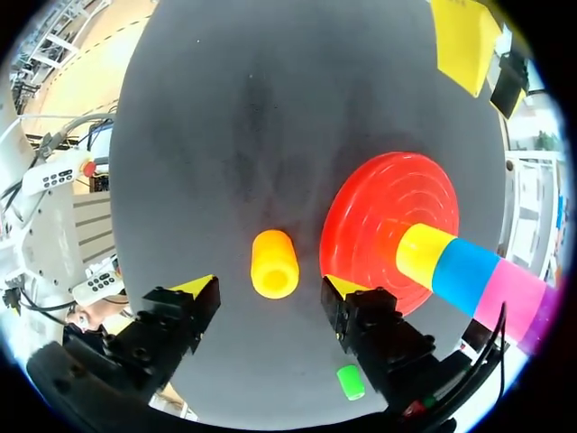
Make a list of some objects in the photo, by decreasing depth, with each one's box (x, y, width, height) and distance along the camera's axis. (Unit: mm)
- red round stacking base: [320, 152, 139, 162]; 127 mm
- yellow plastic cup: [396, 224, 59, 66]; 109 mm
- yellow plastic cup: [251, 230, 48, 69]; 97 mm

